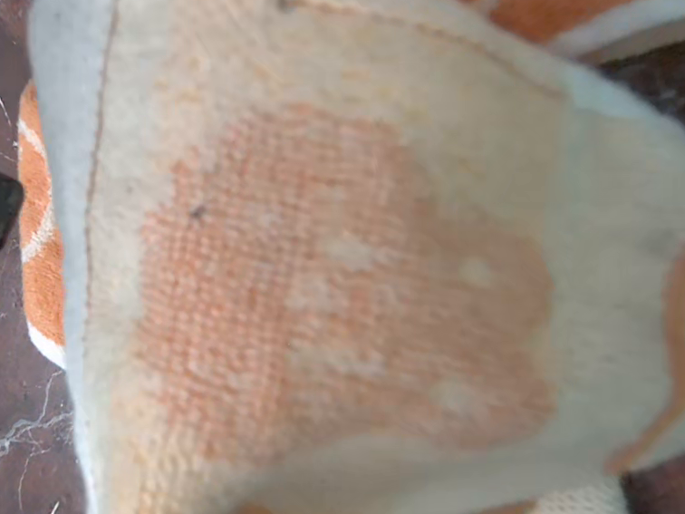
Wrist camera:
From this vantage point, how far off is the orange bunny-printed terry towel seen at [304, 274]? 0.074 m
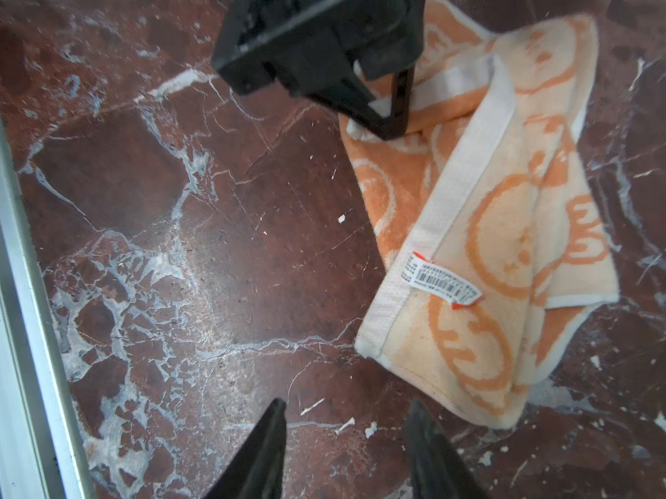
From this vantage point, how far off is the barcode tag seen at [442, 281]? 0.125 m
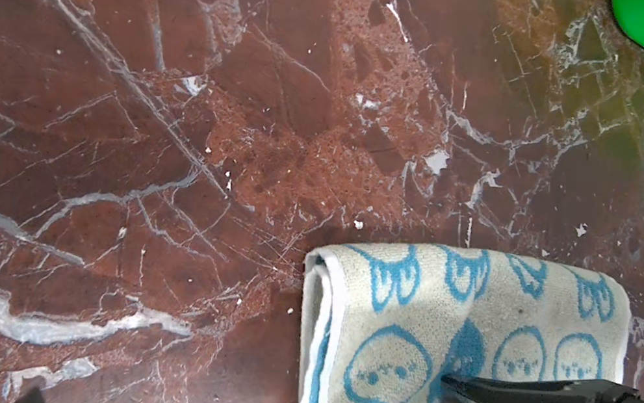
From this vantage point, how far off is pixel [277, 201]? 0.242 m
